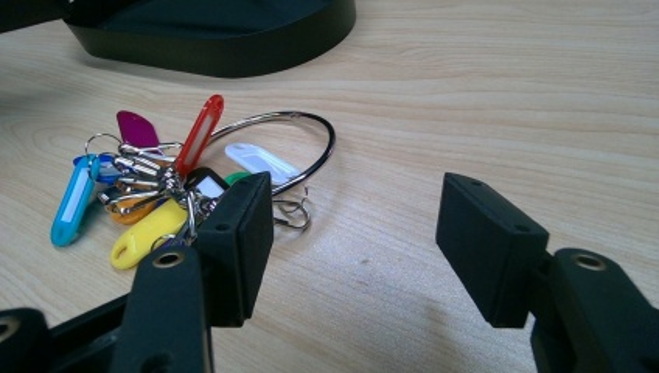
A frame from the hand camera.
What distance is there between the spot at pixel 334,39 and the spot at pixel 347,314?
1: 19.8 centimeters 2: 13.8 centimeters
1

The spot at pixel 277,50 vs the spot at pixel 348,226: how much deeper into the scene is the first?
1: 8.1 centimeters 2: 4.3 centimeters 3: 15.2 centimeters 4: 2.3 centimeters
1

Can you tell how far the spot at pixel 347,314 is from the camera?
1: 12.1 centimeters 2: 21.5 centimeters
1

Camera-to-spot at pixel 129,114 range?
1: 20.8 centimeters 2: 42.0 centimeters 3: 29.5 centimeters
1

Is it the case that the spot at pixel 578,223 is closer to the camera than the spot at pixel 334,39?
1: No 2: Yes
2

What is the depth value of the spot at pixel 76,306?
1: 41.2 centimeters 2: 28.8 centimeters 3: 14.0 centimeters 4: 20.1 centimeters
3

